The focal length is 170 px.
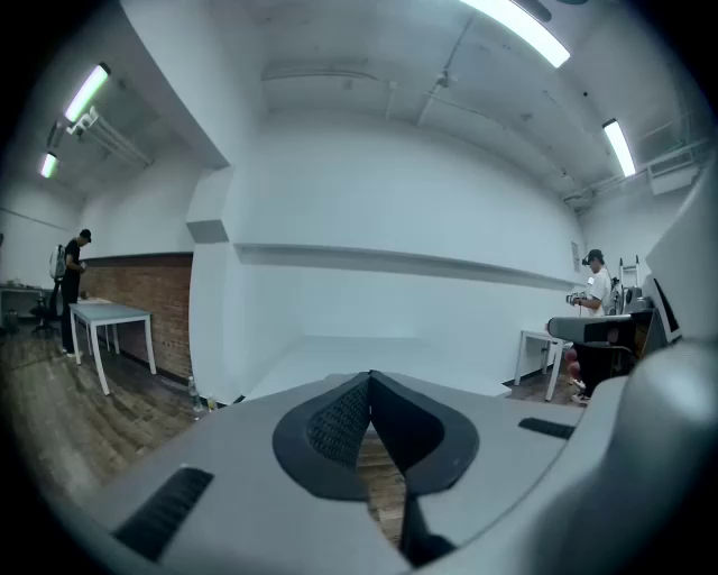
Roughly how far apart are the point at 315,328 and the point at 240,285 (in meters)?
0.778

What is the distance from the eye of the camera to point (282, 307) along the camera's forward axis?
135.4 centimetres

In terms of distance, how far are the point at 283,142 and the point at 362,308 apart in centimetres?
178.3

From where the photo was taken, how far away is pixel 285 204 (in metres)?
1.249

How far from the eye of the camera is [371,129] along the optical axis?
54.24 inches

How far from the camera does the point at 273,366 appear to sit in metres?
1.321

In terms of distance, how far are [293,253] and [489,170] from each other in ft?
7.957

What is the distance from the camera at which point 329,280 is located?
140.9cm

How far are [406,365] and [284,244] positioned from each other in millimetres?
1213

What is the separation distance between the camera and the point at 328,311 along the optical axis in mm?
1399

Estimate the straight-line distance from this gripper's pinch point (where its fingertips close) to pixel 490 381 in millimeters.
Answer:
839

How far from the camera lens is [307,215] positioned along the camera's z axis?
126.8cm

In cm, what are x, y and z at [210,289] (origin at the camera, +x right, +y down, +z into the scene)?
(-126.2, 2.3, 110.8)

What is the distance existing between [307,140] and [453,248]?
172.1cm

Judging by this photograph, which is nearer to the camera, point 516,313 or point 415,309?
point 415,309

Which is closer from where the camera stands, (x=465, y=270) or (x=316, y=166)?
(x=316, y=166)

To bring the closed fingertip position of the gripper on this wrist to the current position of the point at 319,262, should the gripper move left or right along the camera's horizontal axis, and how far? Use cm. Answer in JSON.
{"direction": "left", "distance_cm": 39.3}

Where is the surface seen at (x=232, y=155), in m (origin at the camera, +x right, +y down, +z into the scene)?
(-1.104, -1.098, 0.992)

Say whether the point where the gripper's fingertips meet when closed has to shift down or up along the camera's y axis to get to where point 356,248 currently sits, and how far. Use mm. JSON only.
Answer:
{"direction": "up", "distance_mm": 350}

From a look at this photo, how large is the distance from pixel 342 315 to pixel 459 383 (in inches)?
39.61

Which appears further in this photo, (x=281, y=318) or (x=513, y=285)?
(x=513, y=285)

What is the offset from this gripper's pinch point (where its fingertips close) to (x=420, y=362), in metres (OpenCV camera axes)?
(0.308, 0.379, 0.783)

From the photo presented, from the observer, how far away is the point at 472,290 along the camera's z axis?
1573mm

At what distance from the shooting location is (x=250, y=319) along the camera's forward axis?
51.76 inches

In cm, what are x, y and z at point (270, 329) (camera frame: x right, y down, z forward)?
(-80.9, 37.4, 133.4)
